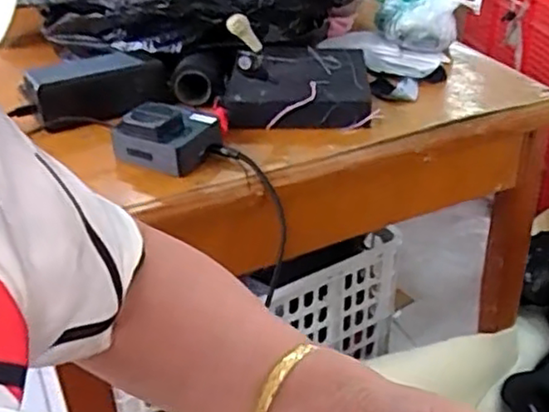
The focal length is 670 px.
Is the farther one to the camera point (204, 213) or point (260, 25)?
point (260, 25)

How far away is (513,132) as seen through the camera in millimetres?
715

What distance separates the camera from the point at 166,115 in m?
0.634

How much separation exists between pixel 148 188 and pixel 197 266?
0.205 metres

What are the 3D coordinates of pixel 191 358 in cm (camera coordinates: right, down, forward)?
(-4.4, 8.4, 38.2)

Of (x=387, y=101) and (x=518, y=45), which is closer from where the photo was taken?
(x=387, y=101)

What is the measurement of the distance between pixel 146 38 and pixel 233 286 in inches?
17.64

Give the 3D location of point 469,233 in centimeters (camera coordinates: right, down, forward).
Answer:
(39.1, 5.6, 129.0)

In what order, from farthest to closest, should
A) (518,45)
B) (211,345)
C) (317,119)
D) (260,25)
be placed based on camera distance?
(518,45) → (260,25) → (317,119) → (211,345)

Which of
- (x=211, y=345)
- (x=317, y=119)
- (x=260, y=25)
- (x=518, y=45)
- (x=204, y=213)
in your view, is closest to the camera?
(x=211, y=345)

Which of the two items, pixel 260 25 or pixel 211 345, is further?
pixel 260 25

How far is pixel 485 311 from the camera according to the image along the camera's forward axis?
934 millimetres

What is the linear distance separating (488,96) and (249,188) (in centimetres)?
33.0

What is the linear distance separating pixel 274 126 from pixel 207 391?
37.3 centimetres

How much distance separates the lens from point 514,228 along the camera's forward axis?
2.837ft

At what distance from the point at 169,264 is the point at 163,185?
0.689 ft

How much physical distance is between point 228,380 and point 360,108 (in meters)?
0.386

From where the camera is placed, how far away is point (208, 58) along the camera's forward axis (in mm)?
783

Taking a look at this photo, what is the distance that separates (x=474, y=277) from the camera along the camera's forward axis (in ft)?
4.174

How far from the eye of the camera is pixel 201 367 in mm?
378

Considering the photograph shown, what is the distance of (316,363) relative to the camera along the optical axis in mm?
357

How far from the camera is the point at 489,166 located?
2.397ft

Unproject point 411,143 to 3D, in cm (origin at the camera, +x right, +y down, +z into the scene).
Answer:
(14.4, -6.6, 68.0)
